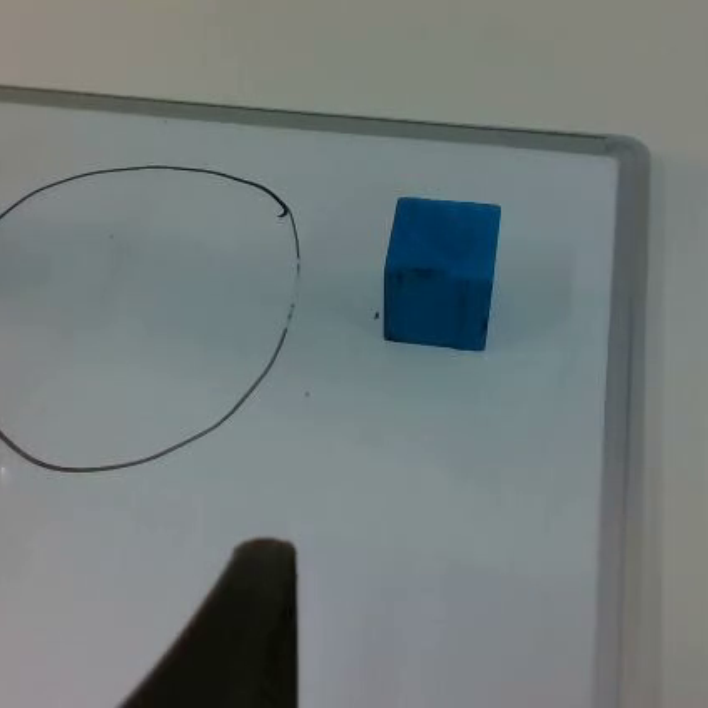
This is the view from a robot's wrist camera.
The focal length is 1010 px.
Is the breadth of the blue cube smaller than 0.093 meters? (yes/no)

yes

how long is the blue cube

0.068 meters

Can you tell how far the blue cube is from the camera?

0.441 meters

